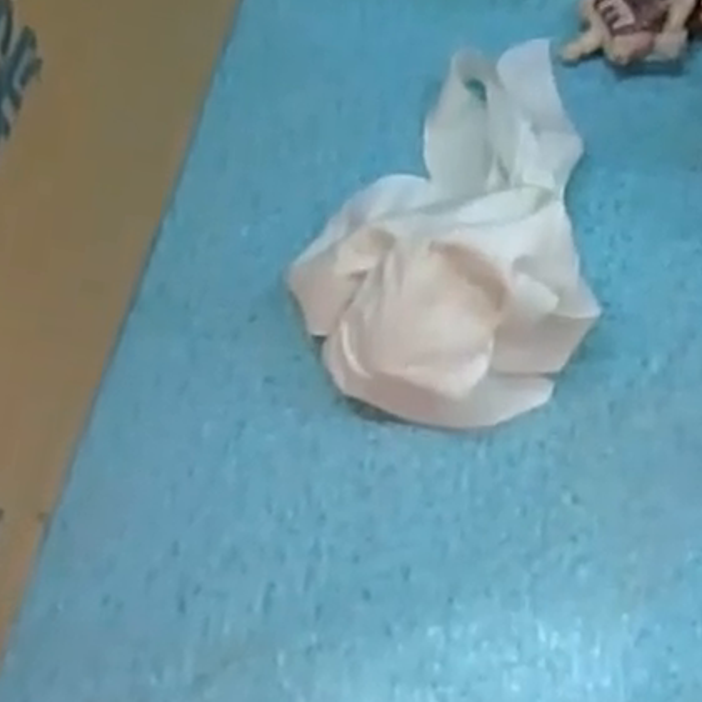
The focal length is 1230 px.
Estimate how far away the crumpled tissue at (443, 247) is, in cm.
36.5
